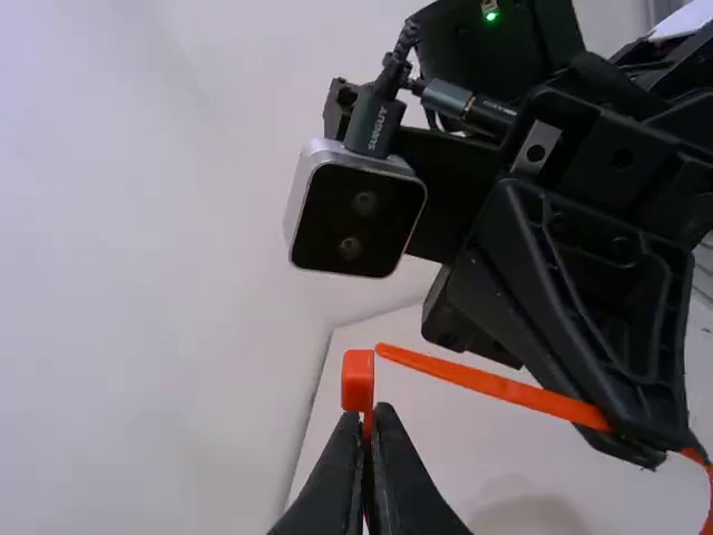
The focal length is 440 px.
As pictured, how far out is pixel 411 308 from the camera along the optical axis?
1016 mm

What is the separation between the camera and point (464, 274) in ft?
0.480

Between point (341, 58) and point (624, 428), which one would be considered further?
point (341, 58)

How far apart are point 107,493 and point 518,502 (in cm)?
42.9

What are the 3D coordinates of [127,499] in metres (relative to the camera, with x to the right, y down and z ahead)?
(-0.240, 0.229, 0.433)

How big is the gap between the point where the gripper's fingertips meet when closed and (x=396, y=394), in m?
0.697

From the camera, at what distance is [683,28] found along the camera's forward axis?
22.4cm

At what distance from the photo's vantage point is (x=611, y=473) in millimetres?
488

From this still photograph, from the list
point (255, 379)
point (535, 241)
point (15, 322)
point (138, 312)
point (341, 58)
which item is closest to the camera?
point (535, 241)

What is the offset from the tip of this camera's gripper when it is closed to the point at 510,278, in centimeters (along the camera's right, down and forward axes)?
(4.1, -3.3, 2.9)

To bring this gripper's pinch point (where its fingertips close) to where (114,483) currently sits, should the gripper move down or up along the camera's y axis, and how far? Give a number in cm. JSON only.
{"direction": "down", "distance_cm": 17.5}

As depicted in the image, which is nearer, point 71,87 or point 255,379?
point 71,87

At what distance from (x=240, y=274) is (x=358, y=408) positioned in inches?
29.15

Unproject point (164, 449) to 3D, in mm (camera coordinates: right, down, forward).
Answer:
(-232, 205, 496)

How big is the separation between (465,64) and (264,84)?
0.747m

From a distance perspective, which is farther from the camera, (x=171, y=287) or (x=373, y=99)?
(x=171, y=287)

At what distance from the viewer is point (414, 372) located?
797 mm

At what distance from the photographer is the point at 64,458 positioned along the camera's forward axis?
0.392 metres

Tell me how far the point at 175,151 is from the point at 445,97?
68.1 centimetres

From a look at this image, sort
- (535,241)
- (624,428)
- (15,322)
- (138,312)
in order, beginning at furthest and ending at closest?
(138,312), (15,322), (535,241), (624,428)

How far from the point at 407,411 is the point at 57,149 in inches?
23.97

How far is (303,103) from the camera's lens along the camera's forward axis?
2.820ft

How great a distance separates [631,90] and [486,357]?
0.141 meters

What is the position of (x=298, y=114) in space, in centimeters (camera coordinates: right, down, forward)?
(-13.7, -31.6, 87.0)

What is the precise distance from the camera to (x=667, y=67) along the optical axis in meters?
0.214

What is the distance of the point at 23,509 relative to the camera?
35.0 centimetres

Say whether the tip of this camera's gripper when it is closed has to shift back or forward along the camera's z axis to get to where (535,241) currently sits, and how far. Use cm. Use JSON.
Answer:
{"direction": "forward", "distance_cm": 2.5}
